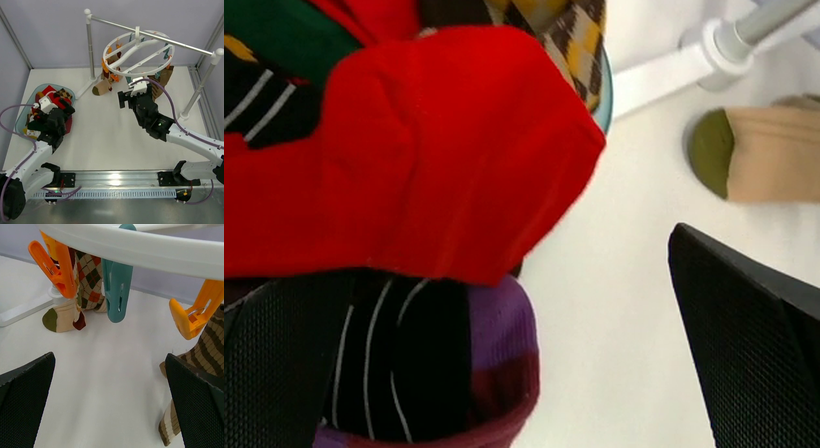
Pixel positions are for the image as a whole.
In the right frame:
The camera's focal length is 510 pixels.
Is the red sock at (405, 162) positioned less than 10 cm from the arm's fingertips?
yes

